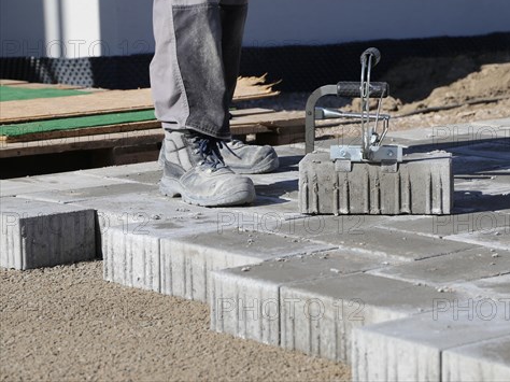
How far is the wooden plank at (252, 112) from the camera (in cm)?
1061.7
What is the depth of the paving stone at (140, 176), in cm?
819.7
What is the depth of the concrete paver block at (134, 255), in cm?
631.8
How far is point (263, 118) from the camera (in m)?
10.012
